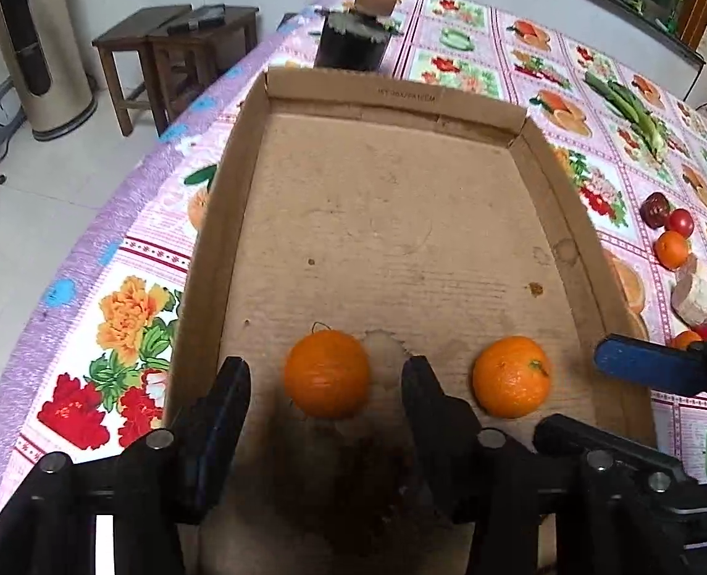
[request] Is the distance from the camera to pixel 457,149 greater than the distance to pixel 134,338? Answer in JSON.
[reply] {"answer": true}
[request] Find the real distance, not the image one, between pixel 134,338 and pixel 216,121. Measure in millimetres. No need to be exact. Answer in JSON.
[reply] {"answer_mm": 172}
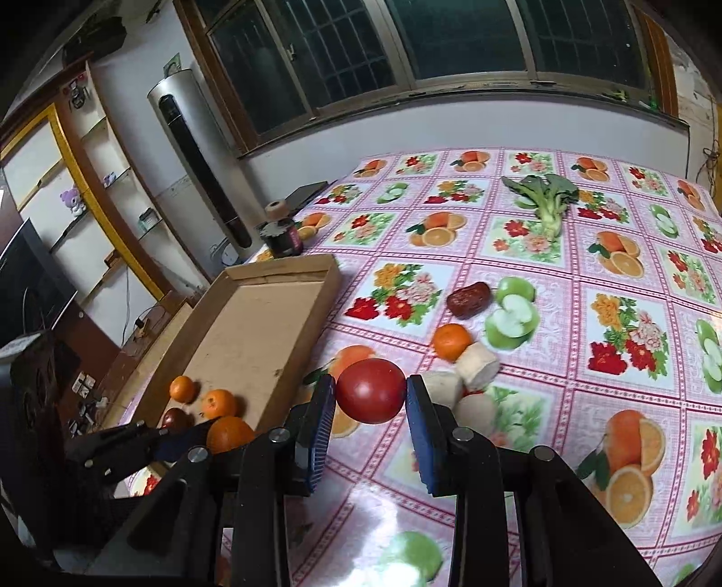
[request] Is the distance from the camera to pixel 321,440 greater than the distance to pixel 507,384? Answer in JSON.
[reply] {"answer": false}
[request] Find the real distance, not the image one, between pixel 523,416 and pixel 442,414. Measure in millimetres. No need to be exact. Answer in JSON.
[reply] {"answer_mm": 123}
